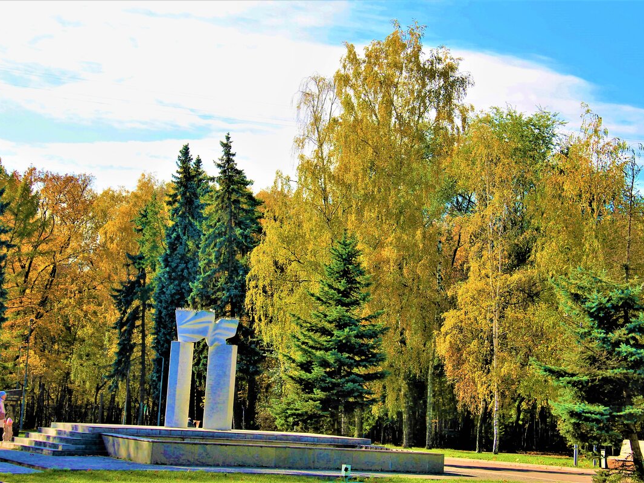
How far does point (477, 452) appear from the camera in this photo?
33.2 metres

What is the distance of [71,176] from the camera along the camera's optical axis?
4944 centimetres

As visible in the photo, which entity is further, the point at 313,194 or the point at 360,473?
the point at 313,194

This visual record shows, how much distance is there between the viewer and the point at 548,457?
32.8 metres

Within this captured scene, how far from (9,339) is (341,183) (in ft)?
73.6

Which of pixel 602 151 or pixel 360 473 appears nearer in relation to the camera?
pixel 360 473

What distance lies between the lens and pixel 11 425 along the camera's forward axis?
22.8m

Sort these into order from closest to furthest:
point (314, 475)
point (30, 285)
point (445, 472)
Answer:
point (314, 475) → point (445, 472) → point (30, 285)

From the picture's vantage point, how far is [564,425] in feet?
62.0

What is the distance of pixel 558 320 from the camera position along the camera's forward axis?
1163 inches

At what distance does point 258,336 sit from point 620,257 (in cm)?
1686

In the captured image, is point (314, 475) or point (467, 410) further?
point (467, 410)

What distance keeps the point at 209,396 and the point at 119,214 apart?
31.4m

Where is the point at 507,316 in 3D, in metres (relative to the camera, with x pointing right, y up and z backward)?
(7.88, -3.19, -31.55)

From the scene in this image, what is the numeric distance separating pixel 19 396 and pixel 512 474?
19555mm

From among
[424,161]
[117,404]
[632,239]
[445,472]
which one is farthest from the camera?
[117,404]

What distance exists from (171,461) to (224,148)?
1059 inches

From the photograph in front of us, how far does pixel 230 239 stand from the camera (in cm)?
4027

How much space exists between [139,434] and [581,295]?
40.4ft

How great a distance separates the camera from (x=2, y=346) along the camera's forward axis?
42.5 metres

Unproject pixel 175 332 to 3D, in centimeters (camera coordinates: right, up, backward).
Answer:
(-857, -536, -4371)

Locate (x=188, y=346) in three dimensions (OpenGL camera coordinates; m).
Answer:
(-4.07, -3.20, -22.62)

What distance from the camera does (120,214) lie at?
167 ft
